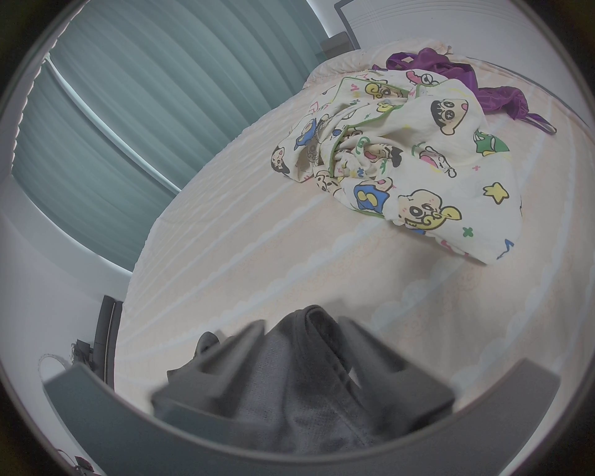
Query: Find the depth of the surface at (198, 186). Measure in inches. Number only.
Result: 26.0
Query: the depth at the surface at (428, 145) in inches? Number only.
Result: 4.8
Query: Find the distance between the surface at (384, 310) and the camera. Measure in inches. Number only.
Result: 4.3
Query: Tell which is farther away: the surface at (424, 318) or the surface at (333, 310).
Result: surface at (333, 310)
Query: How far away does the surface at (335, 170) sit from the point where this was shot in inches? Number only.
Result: 7.2
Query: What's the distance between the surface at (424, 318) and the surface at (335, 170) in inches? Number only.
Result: 6.8
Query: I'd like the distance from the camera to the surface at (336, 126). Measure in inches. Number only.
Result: 6.5
